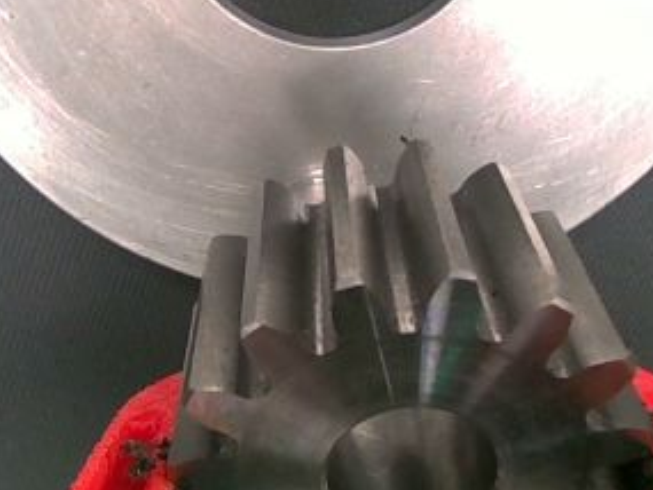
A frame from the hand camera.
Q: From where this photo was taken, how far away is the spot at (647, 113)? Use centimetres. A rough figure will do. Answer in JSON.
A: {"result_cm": 15}
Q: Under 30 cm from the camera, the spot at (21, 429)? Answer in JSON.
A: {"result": true}
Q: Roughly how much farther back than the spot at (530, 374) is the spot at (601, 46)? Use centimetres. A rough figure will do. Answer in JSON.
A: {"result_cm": 6}
